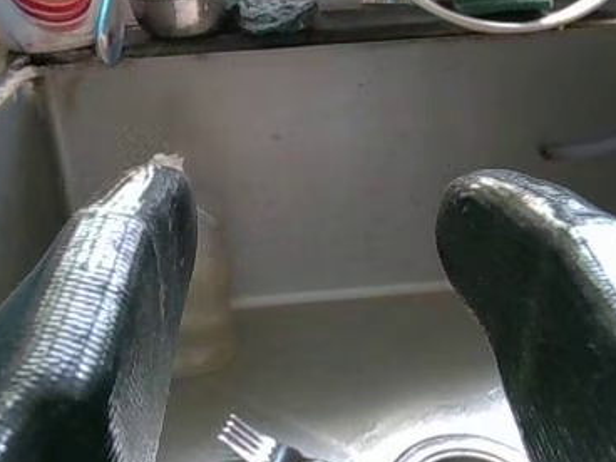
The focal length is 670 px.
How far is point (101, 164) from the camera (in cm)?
51.2
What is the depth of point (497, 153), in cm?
53.3
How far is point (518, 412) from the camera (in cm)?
8.3
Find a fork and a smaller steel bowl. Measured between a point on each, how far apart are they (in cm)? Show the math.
Fork: at (260, 451), depth ≈ 43.5 cm
Smaller steel bowl: at (181, 7), depth ≈ 47.1 cm
Gap in the image plane ≈ 30.3 cm
Depth gap = 47.1 − 43.5 = 3.6 cm
Distance = √(gap in the image plane² + depth gap²) = √(30.3² + 3.6²) = 30.5 cm
